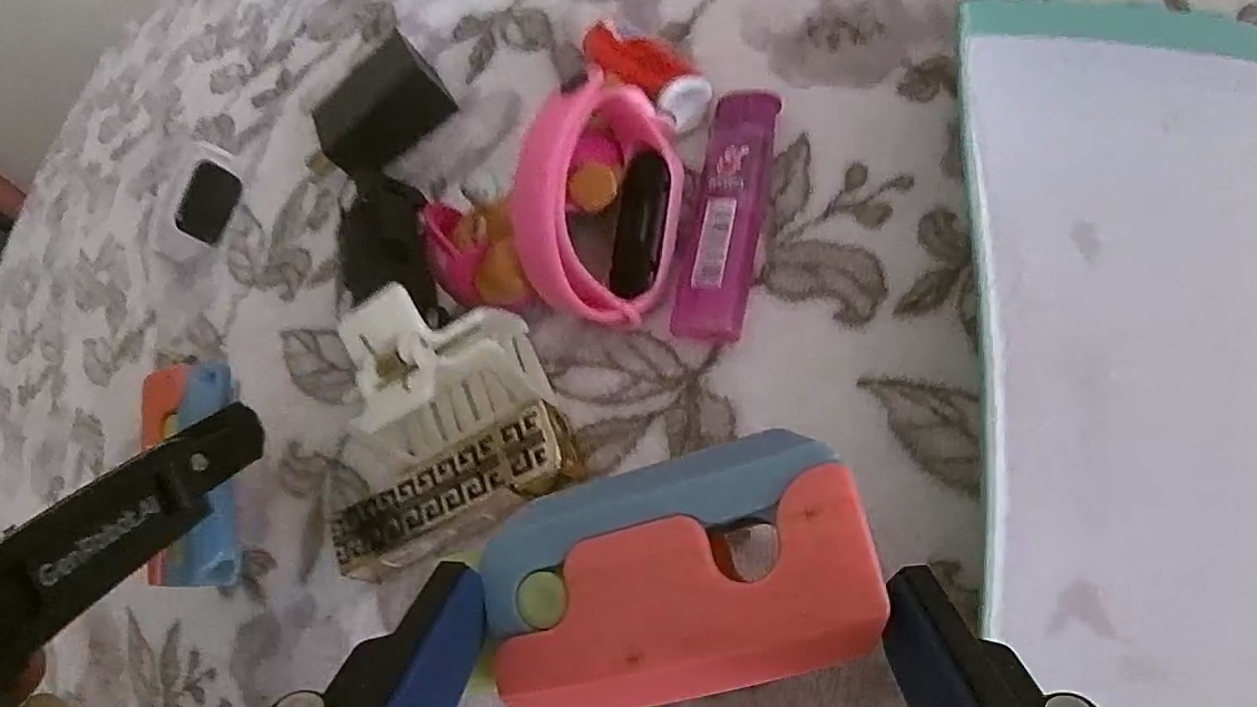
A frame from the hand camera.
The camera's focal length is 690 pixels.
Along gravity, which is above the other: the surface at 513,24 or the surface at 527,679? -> surface at 527,679
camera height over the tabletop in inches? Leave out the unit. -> 6.6
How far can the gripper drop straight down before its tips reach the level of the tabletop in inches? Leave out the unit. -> 1.5
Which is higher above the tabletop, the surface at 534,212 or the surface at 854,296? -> surface at 534,212
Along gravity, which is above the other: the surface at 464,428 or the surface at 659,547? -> surface at 659,547
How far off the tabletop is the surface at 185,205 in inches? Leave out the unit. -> 1.0
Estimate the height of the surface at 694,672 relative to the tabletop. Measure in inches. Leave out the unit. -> 2.3
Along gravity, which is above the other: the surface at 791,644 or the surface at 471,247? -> surface at 791,644
